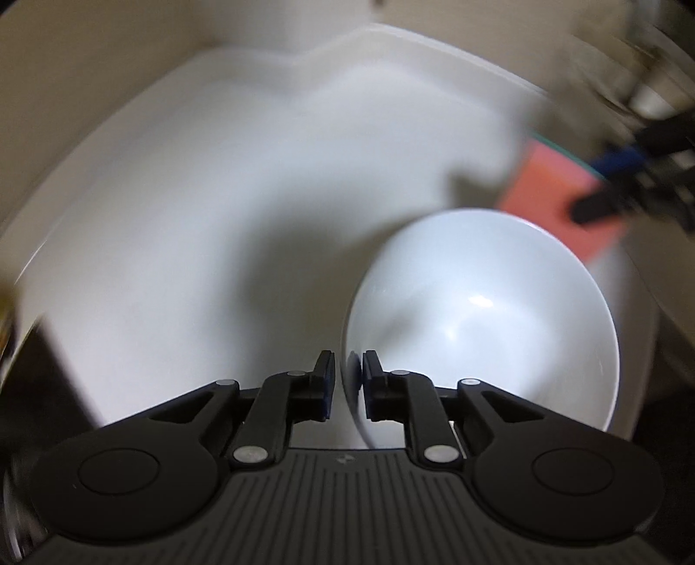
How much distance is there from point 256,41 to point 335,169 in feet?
0.64

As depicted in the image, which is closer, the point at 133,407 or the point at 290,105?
the point at 133,407

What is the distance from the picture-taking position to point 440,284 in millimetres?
184

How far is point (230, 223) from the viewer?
0.831 ft

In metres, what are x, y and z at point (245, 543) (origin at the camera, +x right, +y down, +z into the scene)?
(-0.016, 0.041, 0.038)

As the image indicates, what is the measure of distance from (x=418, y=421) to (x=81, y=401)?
0.868 feet

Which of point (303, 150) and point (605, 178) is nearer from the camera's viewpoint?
point (605, 178)

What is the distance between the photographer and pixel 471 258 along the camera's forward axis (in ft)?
0.58

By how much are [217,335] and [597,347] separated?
238 mm

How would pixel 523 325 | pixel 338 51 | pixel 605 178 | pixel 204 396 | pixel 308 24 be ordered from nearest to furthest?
pixel 204 396
pixel 605 178
pixel 523 325
pixel 308 24
pixel 338 51

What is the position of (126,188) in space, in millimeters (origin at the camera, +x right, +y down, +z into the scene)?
(-234, -105, 274)

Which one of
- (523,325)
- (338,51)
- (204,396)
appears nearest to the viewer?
(204,396)

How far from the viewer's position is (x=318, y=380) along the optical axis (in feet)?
0.33

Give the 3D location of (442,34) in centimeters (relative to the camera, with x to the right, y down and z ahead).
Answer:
(11.1, -29.8, 28.3)

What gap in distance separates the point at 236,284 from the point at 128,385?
4.60 inches

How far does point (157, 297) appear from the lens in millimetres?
225

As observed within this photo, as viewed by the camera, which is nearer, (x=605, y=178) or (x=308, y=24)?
(x=605, y=178)

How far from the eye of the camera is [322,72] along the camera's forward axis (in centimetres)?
29.1

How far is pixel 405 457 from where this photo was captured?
5.9 cm

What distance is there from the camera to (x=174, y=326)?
21.6 centimetres

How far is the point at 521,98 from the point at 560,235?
22.5cm

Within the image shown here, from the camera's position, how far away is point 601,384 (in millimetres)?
123

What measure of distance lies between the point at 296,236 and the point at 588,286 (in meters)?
0.20
